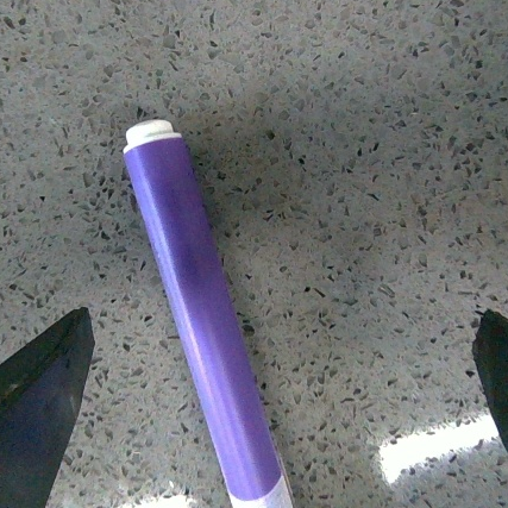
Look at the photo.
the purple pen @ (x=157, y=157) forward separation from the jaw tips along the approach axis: 2.9 centimeters
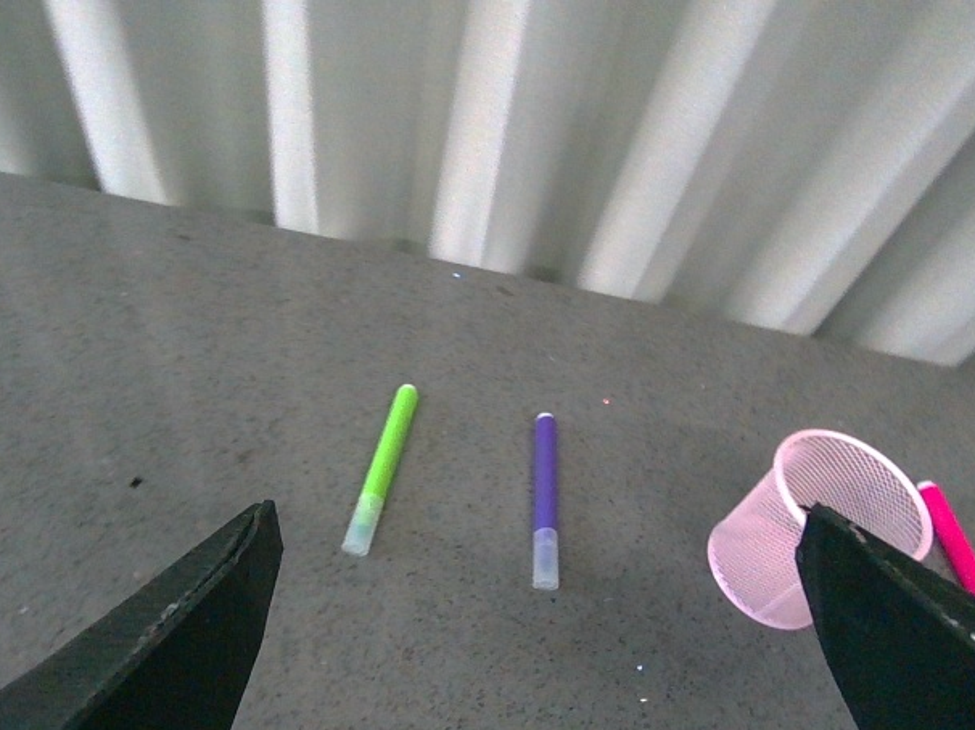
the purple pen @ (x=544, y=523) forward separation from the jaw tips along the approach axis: 23.9 centimeters
